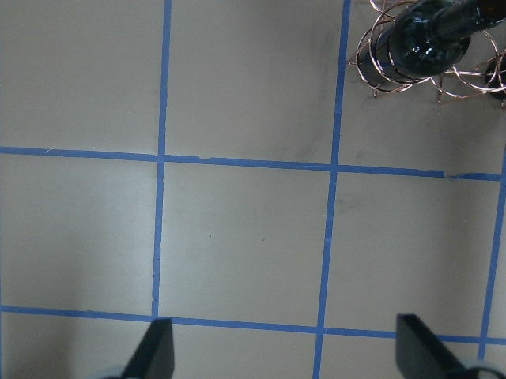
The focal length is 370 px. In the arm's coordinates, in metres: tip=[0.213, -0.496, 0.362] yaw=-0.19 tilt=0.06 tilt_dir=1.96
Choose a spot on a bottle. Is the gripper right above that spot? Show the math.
Bottle: at (417, 46)
Going straight down, the gripper lands at: (273, 219)
Offset right in the image ≈ 0.130 m
Offset up in the image ≈ 0.180 m
Image right, in the arm's axes = (cos(yaw), sin(yaw)) = (cos(-0.19), sin(-0.19)) = (0.982, -0.189)
Image up, in the arm's axes = (-sin(yaw), cos(yaw)) = (0.189, 0.982)
Move = offset right * image right + offset up * image up = 0.130 * (0.982, -0.189) + 0.180 * (0.189, 0.982) = (0.162, 0.152) m
Target = tip + move = (0.213, -0.496) + (0.162, 0.152) = (0.375, -0.344) m
Distance to move = sqrt(0.162^2 + 0.152^2) = 0.222 m
Lined up (within 0.02 m)? 0.222 >= 0.02, so no
